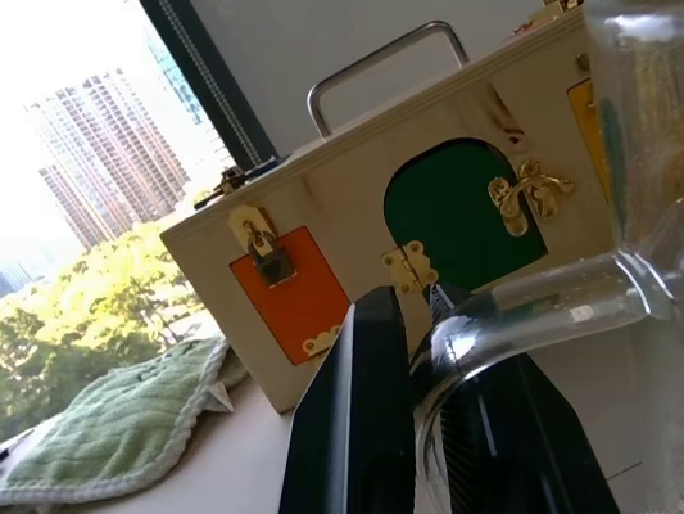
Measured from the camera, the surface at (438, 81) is 0.240 m away.
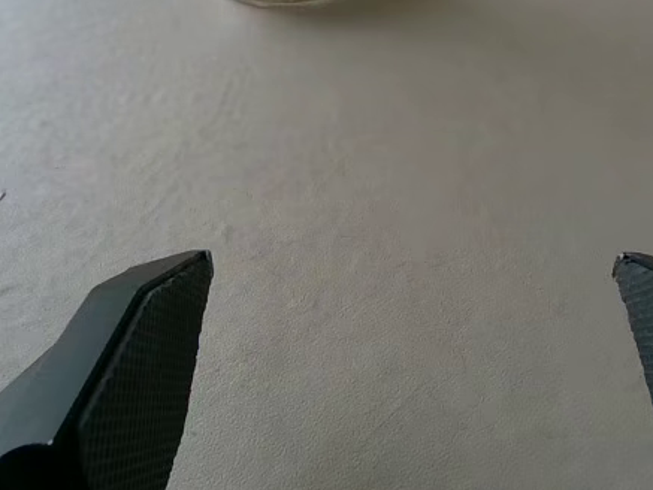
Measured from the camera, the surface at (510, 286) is 0.133 m away.
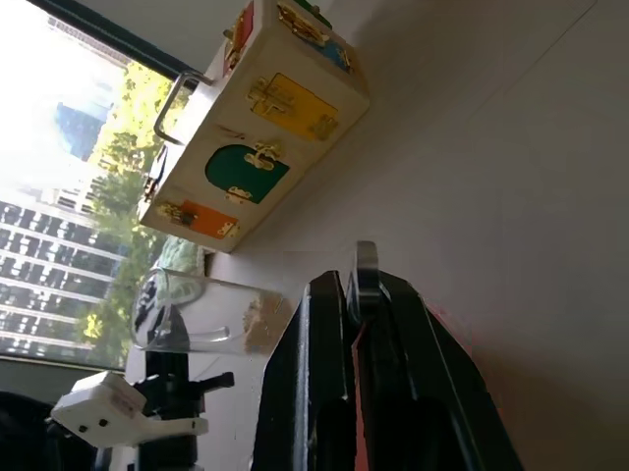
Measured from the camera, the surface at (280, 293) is 0.366 m away.
